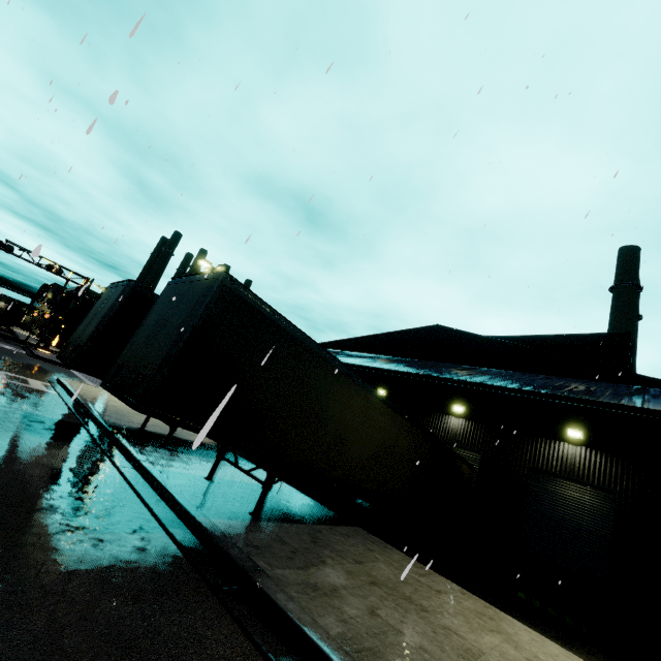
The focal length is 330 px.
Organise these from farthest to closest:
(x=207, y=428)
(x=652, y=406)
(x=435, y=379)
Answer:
(x=435, y=379), (x=652, y=406), (x=207, y=428)

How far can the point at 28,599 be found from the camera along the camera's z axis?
3314 mm

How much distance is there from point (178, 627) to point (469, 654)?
4.06 m

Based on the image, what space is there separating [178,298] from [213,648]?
5.61 m

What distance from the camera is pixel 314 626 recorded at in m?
4.04

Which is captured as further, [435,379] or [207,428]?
[435,379]

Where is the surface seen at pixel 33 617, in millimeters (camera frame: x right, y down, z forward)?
(-2818, 2720, 3137)

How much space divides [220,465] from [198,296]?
282 inches

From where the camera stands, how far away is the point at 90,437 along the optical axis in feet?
32.4

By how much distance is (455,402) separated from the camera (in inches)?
707

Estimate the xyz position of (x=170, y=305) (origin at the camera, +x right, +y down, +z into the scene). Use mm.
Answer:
(-3368, -534, 6977)

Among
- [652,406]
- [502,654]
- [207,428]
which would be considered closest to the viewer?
[207,428]

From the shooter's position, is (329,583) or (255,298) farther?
(255,298)

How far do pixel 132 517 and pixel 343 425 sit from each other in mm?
4992

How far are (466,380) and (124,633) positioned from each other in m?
11.0

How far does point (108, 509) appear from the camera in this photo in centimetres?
580

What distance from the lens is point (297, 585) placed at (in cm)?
495

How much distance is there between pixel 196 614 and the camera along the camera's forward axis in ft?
13.0

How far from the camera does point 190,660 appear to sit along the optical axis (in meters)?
3.28

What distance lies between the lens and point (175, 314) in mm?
6527

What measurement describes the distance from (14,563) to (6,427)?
626cm

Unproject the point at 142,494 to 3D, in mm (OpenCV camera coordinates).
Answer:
(-3881, 3370, 6805)

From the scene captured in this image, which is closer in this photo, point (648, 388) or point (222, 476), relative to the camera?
point (222, 476)
